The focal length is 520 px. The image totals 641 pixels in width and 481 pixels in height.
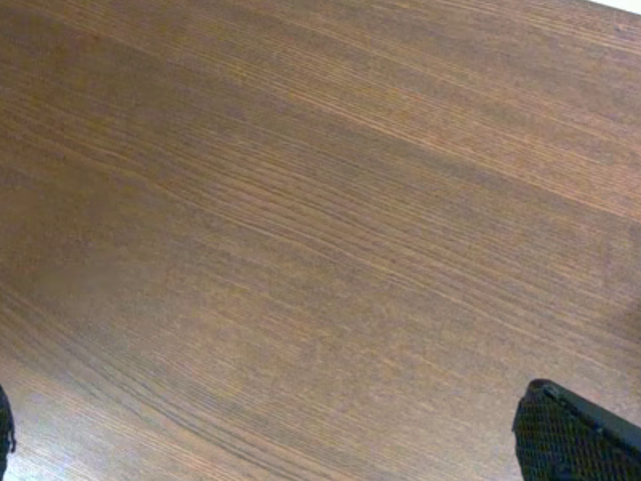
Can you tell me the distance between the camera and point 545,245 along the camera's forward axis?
394 millimetres

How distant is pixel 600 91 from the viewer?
1.316 feet

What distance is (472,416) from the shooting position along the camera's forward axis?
0.386 m

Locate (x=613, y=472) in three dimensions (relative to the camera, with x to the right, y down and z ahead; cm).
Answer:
(4.0, 3.2, 7.5)

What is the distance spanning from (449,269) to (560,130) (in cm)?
13.2

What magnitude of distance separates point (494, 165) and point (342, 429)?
0.740 feet

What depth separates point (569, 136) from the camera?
1.311ft

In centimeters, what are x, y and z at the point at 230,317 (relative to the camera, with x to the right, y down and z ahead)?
(-7.0, 5.9, 39.8)

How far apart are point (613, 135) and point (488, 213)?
0.107 m

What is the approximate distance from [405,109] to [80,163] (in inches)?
10.50

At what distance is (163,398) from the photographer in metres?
0.395

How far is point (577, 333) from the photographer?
0.388m

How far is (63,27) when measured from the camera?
0.423m

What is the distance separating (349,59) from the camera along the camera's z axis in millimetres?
410

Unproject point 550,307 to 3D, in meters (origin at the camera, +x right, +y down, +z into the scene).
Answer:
(0.164, 0.048, 0.390)

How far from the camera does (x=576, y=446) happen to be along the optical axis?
8.3 centimetres

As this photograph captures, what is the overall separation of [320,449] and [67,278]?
0.786 feet

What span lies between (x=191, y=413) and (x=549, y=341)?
0.880 ft
